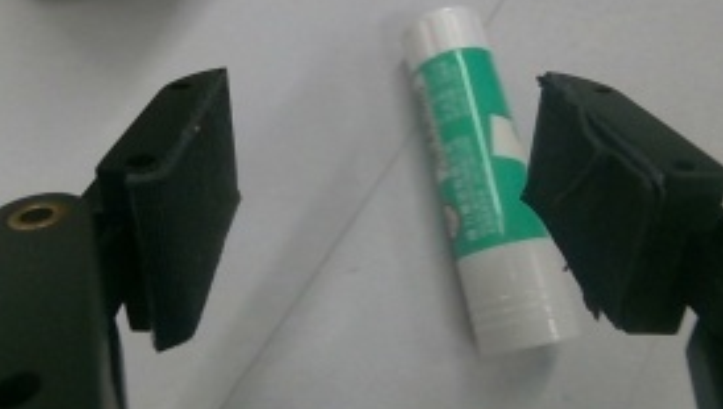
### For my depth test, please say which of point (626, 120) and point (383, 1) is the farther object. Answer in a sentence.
Measured from the camera, the farther of point (626, 120) and point (383, 1) is point (383, 1).

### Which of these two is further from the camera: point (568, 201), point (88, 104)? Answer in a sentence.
Of point (568, 201) and point (88, 104), the one sitting further away is point (88, 104).

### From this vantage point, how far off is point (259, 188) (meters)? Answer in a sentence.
The camera sees point (259, 188) at a depth of 0.17 meters.

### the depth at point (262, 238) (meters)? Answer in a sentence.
Seen from the camera, point (262, 238) lies at a depth of 0.16 meters.

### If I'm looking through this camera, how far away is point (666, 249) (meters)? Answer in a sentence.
Measured from the camera, point (666, 249) is 0.08 meters away.

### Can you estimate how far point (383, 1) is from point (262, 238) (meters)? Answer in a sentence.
Going straight from point (262, 238) to point (383, 1) covers 0.09 meters.

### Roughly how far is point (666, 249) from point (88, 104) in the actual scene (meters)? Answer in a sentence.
The segment joining point (666, 249) and point (88, 104) has a length of 0.16 meters.

